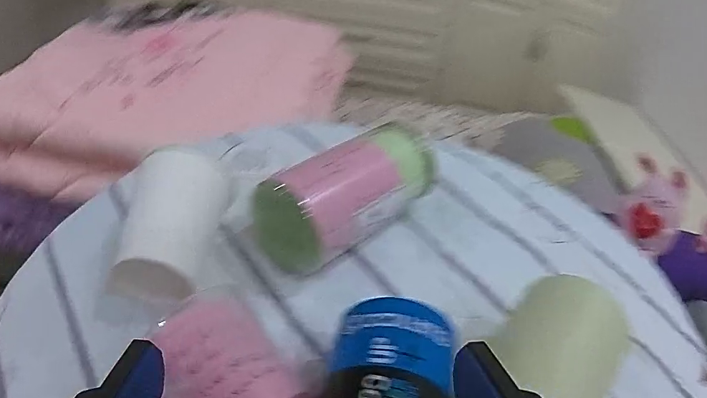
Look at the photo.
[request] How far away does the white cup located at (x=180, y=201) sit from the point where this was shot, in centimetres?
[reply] 26 centimetres.
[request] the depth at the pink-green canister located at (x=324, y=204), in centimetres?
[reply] 27 centimetres.
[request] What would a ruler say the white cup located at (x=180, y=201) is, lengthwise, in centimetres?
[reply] 10 centimetres.
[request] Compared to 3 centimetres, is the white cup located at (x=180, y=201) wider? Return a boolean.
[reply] True
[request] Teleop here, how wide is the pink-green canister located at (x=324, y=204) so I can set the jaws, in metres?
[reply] 0.06 metres.
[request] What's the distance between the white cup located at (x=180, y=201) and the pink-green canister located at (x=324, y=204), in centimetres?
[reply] 9 centimetres.
